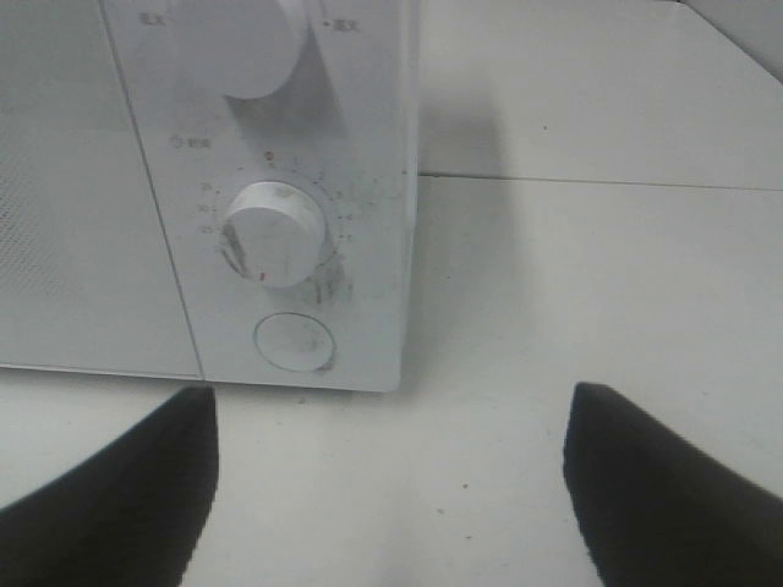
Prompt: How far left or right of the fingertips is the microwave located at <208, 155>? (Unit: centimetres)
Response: Approximately 6.3 centimetres left.

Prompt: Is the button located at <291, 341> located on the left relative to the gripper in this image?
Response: yep

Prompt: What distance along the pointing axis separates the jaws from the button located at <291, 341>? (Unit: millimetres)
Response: Roughly 142 millimetres.

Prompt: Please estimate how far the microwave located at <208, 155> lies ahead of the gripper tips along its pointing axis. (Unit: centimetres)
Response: Roughly 11.9 centimetres.

